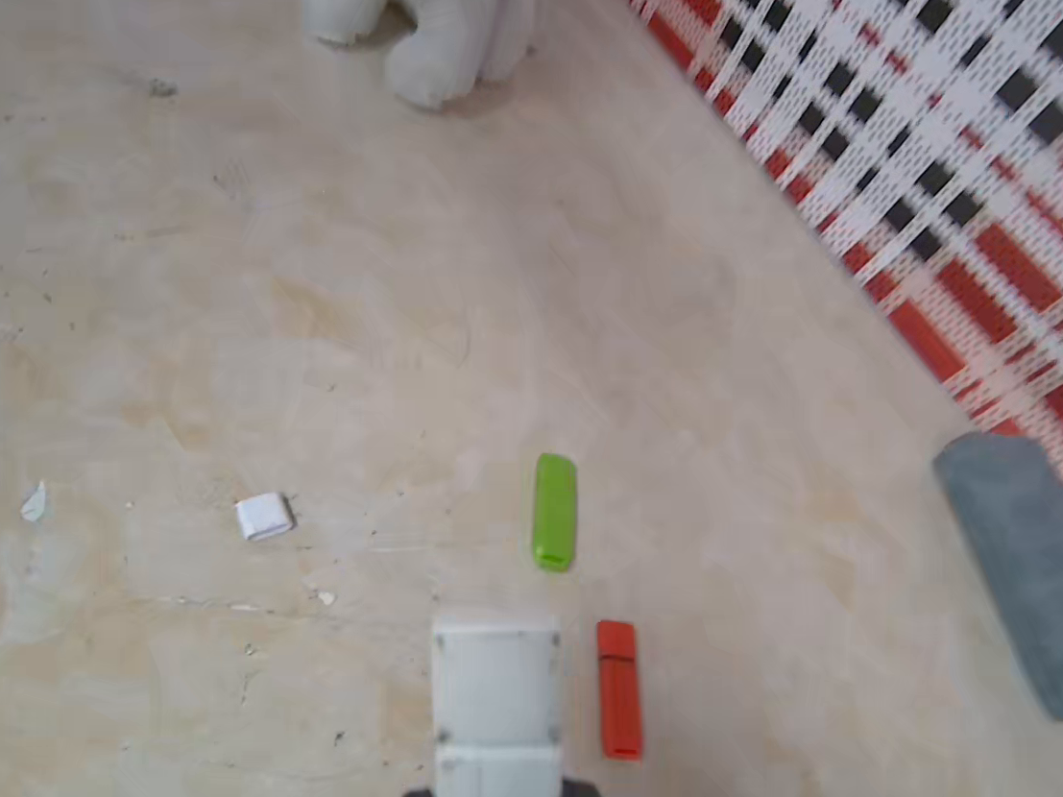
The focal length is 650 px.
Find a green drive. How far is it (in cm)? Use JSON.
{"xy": [556, 513], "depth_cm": 32.0}
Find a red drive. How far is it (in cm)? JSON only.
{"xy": [617, 690], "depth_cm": 28.9}
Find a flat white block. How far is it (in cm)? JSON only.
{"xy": [498, 706], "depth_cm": 9.1}
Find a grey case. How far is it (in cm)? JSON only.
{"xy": [1043, 574], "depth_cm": 36.9}
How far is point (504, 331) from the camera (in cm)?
37.7
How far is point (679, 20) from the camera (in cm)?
62.2
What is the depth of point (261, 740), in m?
0.244
